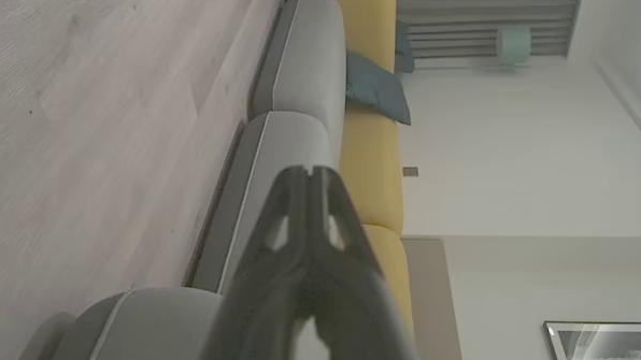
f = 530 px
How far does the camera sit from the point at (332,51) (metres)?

2.48 m

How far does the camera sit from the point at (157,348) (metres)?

0.76 m

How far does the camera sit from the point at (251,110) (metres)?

2.22 m

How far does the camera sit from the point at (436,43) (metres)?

4.34 m

